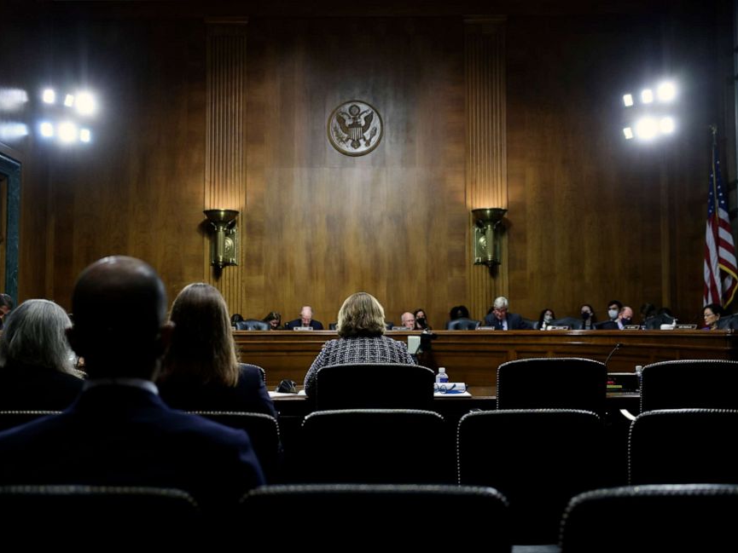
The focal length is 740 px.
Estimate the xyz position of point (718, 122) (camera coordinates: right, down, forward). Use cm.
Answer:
(501, -221, 1068)

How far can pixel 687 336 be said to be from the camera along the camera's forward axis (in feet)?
19.6

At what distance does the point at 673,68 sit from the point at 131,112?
8157mm

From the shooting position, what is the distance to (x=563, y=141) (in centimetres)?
1126

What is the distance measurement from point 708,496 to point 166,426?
2.85 feet

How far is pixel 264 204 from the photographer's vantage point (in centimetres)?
1118

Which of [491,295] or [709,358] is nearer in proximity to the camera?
[709,358]

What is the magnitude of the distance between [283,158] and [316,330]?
144 inches

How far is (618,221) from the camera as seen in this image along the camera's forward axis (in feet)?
36.7

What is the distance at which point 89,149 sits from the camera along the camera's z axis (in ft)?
36.7

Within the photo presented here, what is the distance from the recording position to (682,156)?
11.0 meters

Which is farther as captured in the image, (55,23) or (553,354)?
(55,23)

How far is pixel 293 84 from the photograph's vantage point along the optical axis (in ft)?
36.9

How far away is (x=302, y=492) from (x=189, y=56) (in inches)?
438

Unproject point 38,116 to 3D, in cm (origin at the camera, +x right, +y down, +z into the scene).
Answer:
(-484, -235, 1069)

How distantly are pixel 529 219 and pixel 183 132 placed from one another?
5441 mm

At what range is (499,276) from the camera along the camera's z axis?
11.1 metres

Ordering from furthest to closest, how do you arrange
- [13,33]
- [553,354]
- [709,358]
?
[13,33], [553,354], [709,358]

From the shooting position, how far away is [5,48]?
9.76 metres

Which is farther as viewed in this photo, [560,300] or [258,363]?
[560,300]

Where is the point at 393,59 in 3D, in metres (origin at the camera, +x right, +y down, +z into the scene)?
(0.38, -3.33, 11.28)

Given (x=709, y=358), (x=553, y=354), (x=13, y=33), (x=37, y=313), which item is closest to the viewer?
(x=37, y=313)

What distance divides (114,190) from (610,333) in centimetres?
755
